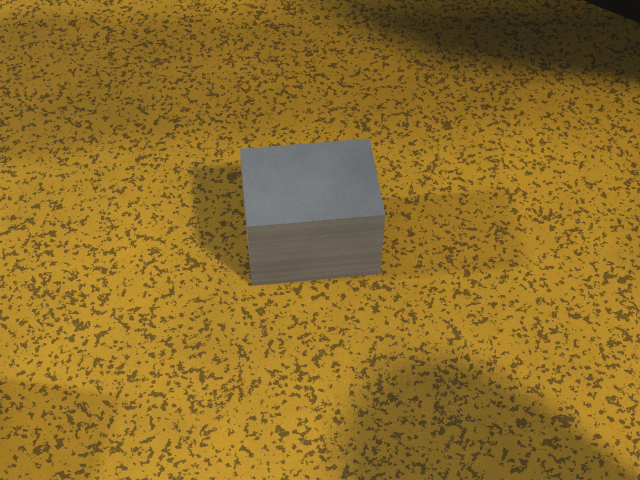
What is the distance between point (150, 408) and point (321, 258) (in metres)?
0.07

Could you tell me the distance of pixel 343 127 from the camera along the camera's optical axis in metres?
0.41

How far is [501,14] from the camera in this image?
1.482ft

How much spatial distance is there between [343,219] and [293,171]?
2.6cm

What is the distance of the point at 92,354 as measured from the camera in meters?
0.34

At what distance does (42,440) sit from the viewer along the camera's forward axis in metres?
0.32

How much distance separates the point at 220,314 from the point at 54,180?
0.294ft

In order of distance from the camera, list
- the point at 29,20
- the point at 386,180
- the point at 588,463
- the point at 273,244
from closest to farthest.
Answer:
the point at 588,463 → the point at 273,244 → the point at 386,180 → the point at 29,20

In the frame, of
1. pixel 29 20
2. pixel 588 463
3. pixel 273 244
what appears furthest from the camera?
pixel 29 20

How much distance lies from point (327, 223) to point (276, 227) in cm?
1.7

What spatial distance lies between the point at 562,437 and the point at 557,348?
0.03 metres

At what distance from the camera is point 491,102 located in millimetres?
417

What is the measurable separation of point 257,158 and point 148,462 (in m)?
0.11

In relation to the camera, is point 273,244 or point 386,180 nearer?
point 273,244

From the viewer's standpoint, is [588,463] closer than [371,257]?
Yes

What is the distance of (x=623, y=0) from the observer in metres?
0.44

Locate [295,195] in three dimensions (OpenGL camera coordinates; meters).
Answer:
(-0.008, 0.015, -0.343)

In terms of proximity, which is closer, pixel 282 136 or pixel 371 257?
pixel 371 257

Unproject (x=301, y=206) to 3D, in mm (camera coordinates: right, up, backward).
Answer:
(-6, 11, -340)

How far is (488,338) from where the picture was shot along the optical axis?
13.63 inches

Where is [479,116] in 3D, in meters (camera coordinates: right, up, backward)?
(0.063, 0.049, -0.412)

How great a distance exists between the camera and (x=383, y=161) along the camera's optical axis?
0.40m

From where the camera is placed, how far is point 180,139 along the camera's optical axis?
40.3cm
